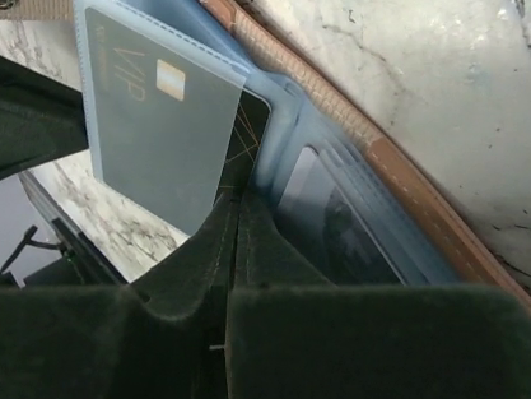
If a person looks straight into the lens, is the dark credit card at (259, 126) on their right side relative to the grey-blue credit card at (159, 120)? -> No.
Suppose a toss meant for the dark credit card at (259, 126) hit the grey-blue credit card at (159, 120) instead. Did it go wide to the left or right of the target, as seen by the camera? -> Left.
